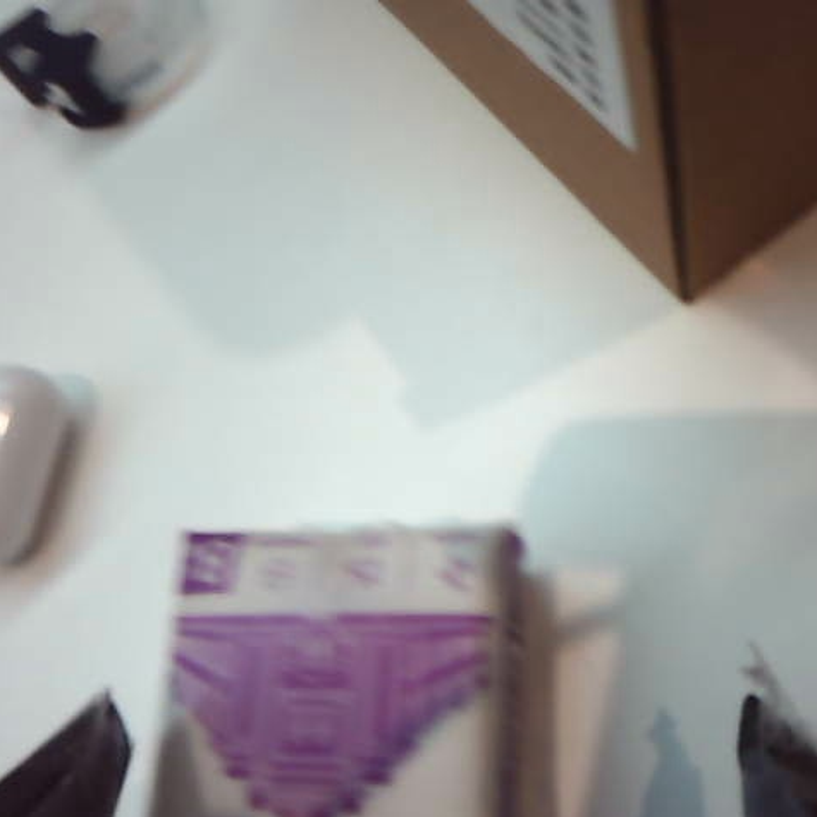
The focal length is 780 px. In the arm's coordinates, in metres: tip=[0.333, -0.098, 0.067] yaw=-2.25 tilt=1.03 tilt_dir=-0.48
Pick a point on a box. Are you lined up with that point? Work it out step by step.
Box: pixel (697, 119)
Spot straight below the gripper: (449, 734)
Gap right in the picture ≈ 0.041 m
Gap up in the picture ≈ 0.078 m
Picture right, in the arm's axes = (cos(yaw), sin(yaw)) = (cos(-2.25), sin(-2.25)) = (-0.628, -0.778)
Picture up, in the arm's axes = (-sin(yaw), cos(yaw)) = (0.778, -0.628)
Move = gap right × picture right + gap up × picture up = 0.041 × (-0.628, -0.778) + 0.078 × (0.778, -0.628) = (0.035, -0.081) m
Goal = tip + move = (0.333, -0.098) + (0.035, -0.081) = (0.368, -0.179) m
Length of the move = √(0.035² + (-0.081)²) = 0.088 m
Lined up (within 0.02 m)? 0.088 ≥ 0.02, so no
